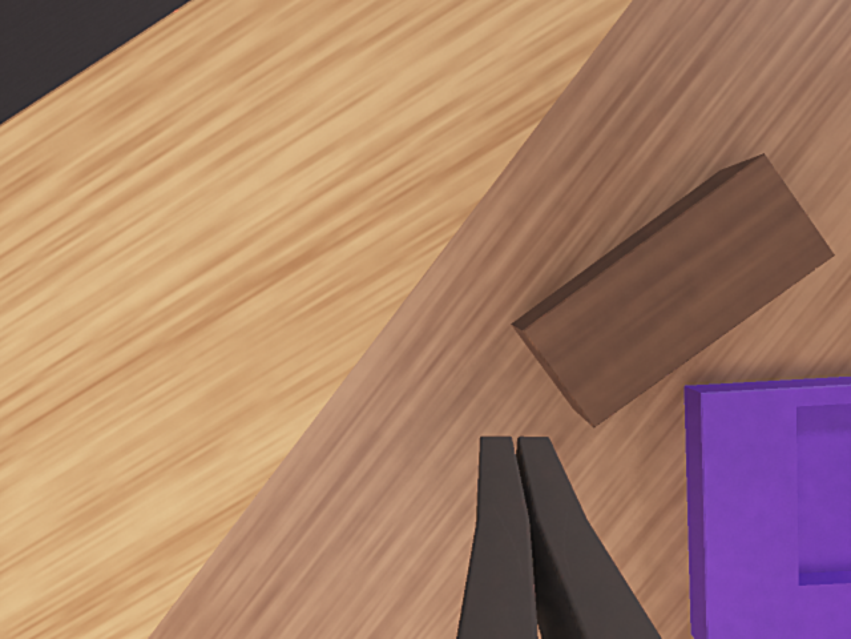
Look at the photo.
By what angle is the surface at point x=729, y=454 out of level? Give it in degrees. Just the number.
0
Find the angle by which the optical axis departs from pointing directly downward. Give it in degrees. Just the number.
4
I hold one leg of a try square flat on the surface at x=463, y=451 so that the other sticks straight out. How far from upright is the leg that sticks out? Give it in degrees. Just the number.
0
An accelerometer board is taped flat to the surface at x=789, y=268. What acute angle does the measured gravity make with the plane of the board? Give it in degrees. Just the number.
90
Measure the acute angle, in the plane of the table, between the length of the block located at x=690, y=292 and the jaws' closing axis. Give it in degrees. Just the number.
37
